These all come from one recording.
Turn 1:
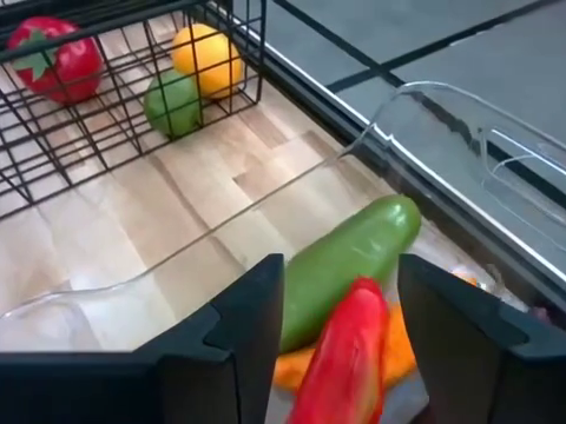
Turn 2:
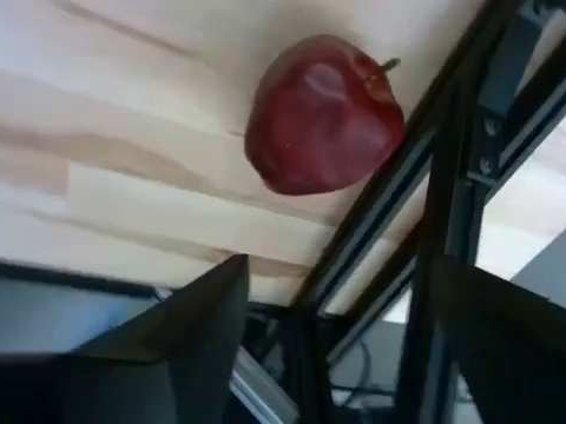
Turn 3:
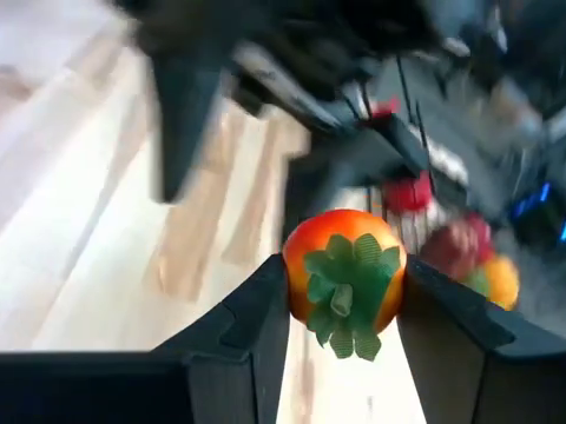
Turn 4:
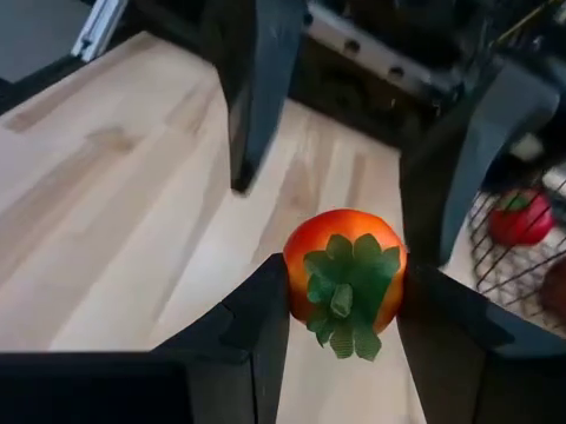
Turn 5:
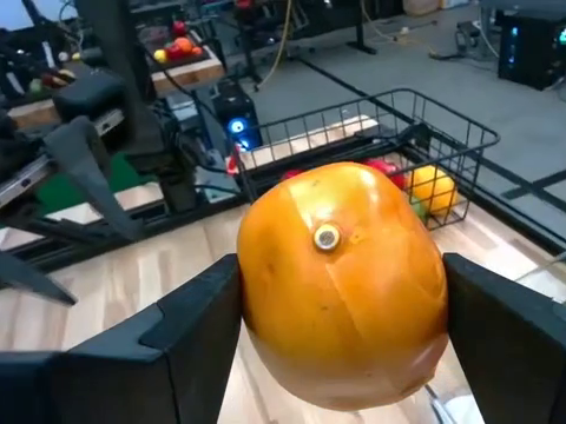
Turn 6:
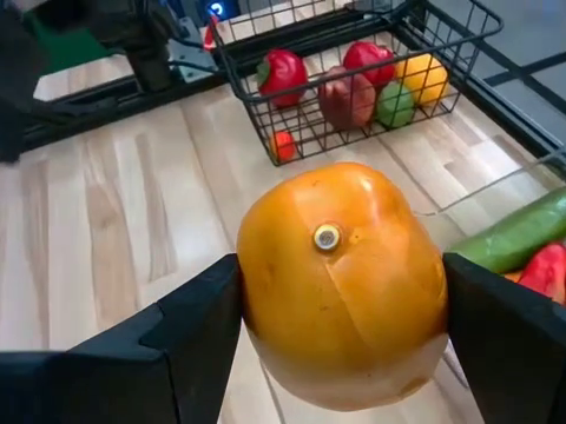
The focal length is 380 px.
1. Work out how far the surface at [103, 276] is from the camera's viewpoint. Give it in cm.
41 centimetres.
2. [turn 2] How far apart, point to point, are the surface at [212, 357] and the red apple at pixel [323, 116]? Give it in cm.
11 centimetres.
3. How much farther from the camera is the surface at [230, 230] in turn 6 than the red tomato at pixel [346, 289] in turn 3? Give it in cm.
33 centimetres.
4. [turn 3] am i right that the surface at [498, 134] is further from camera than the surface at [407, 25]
Yes.
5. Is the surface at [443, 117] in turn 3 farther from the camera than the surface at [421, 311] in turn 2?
Yes.
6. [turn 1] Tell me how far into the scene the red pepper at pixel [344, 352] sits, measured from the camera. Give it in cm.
17 centimetres.
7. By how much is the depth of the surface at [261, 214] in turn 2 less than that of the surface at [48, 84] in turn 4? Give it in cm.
10 centimetres.
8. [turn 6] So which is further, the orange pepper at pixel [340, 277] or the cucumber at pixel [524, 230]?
The cucumber.
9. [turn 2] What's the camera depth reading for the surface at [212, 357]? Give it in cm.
8 centimetres.
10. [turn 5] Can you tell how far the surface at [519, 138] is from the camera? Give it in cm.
216 centimetres.
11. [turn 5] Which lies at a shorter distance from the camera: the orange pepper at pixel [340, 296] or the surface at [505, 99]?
The orange pepper at pixel [340, 296].
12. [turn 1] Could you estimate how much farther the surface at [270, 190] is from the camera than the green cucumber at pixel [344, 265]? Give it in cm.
10 centimetres.
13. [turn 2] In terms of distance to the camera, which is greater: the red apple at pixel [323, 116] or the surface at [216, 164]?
The surface at [216, 164].
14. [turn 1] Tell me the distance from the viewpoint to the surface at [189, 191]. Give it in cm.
31 centimetres.
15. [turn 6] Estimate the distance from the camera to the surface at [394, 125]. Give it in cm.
46 centimetres.
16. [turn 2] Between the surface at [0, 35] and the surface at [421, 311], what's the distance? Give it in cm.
23 centimetres.
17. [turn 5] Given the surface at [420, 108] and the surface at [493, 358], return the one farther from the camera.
The surface at [420, 108].
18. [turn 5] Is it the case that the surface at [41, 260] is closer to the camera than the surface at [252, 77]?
Yes.
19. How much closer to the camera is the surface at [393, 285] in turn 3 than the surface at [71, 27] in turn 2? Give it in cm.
9 centimetres.
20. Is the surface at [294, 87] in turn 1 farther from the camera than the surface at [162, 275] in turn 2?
Yes.
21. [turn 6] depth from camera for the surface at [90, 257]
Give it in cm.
43 centimetres.
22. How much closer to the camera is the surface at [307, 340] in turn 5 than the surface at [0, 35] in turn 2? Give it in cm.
10 centimetres.
